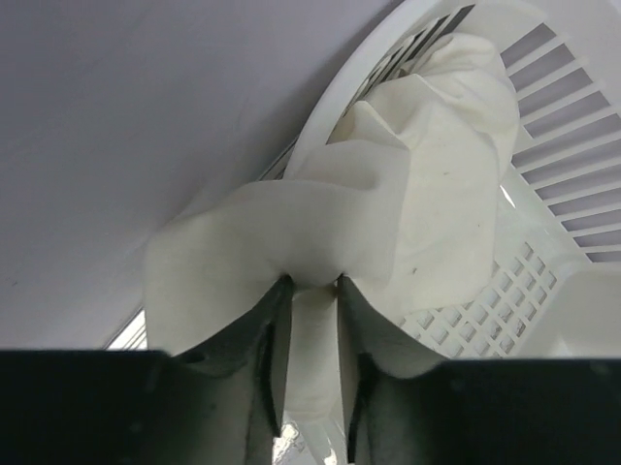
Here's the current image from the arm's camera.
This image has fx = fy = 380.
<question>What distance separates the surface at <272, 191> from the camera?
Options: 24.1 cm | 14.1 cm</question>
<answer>14.1 cm</answer>
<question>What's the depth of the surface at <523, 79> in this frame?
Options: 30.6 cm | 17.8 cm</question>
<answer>30.6 cm</answer>
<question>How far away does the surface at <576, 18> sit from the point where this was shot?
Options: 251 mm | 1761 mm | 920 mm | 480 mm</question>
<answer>251 mm</answer>
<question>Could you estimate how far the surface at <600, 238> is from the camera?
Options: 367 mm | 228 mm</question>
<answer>367 mm</answer>
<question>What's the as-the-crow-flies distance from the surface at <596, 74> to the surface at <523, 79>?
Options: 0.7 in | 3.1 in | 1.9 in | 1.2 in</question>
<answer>1.9 in</answer>
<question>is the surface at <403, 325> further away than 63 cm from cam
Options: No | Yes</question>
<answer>No</answer>
